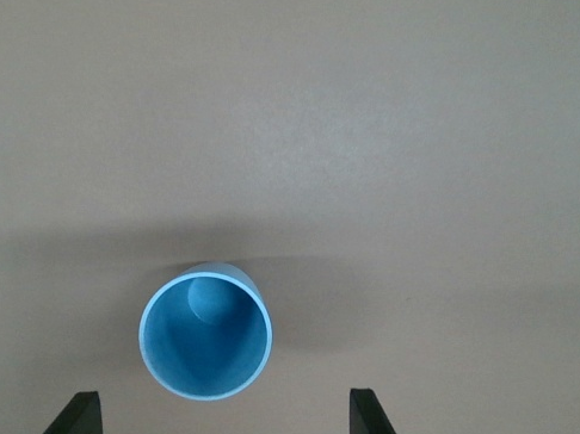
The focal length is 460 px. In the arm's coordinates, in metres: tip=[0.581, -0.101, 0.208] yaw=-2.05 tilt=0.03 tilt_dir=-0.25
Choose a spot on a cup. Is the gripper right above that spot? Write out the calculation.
Cup: at (207, 324)
Going straight down, the gripper lands at: (241, 289)
Offset right in the image ≈ -0.028 m
Offset up in the image ≈ -0.028 m
Image right, in the arm's axes = (cos(yaw), sin(yaw)) = (cos(-2.05), sin(-2.05)) = (-0.461, -0.887)
Image up, in the arm's axes = (-sin(yaw), cos(yaw)) = (0.887, -0.461)
Move = offset right × image right + offset up × image up = -0.028 × (-0.461, -0.887) + (-0.028) × (0.887, -0.461) = (-0.012, 0.038) m
New position = tip + move = (0.581, -0.101) + (-0.012, 0.038) = (0.569, -0.063) m
Distance to move = √((-0.012)² + 0.038²) = 0.040 m
Lined up (within 0.02 m)? 0.040 ≥ 0.02, so no
